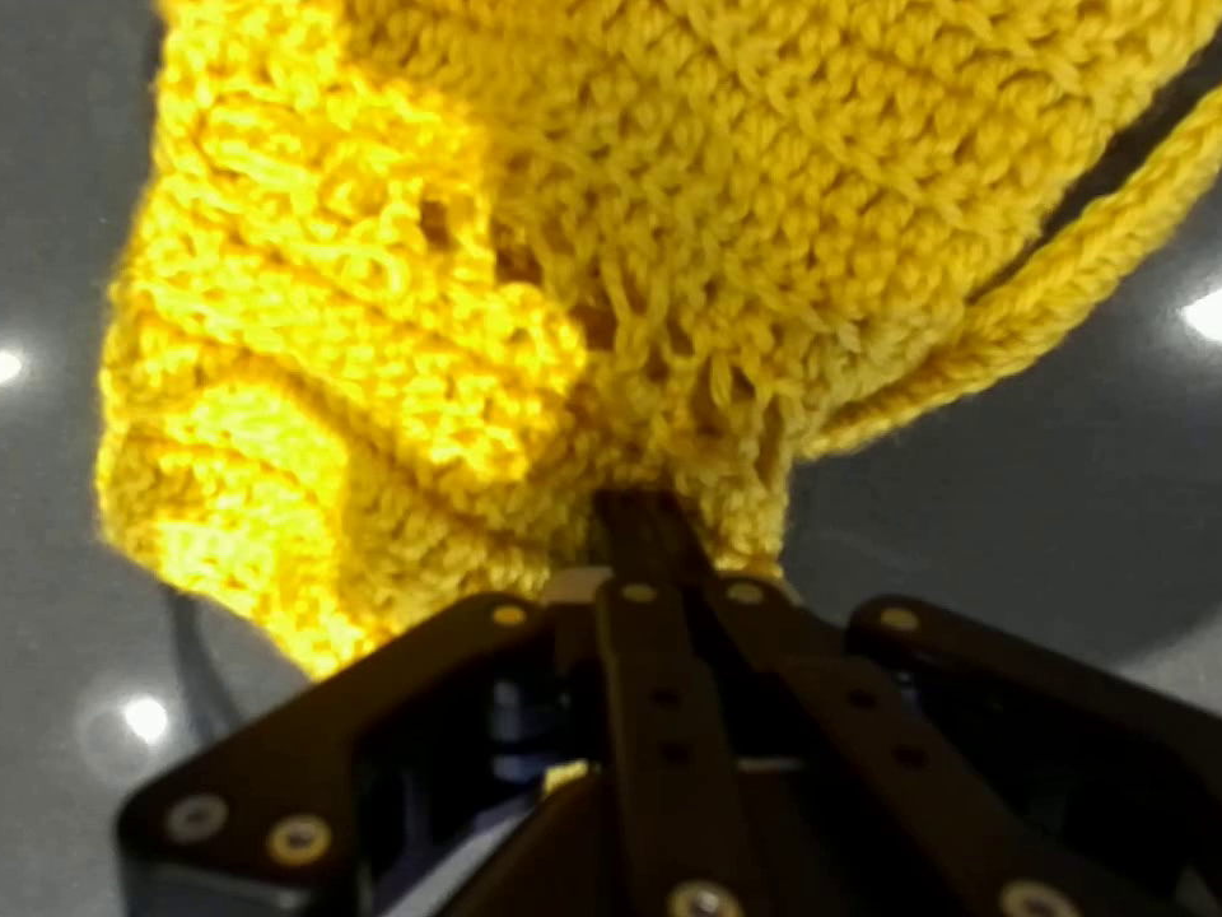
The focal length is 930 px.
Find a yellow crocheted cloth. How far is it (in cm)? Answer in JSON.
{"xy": [567, 246], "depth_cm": 15.5}
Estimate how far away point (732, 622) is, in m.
0.120
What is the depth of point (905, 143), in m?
0.146
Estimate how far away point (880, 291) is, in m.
0.148
